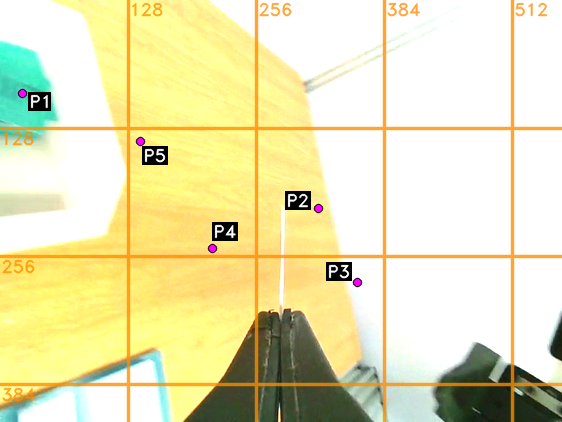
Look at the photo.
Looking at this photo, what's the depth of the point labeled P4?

45.5 cm

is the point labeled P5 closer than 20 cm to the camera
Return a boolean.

false

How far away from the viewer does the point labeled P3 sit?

80.7 cm

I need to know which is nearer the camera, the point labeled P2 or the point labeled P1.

the point labeled P1

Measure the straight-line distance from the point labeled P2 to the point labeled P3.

20.4 cm

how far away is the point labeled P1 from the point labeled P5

13.6 cm

